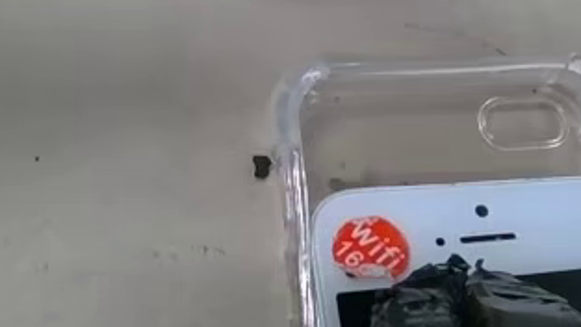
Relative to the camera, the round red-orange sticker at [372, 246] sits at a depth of 11.1 centimetres.
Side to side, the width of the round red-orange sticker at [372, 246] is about 1.2 centimetres.
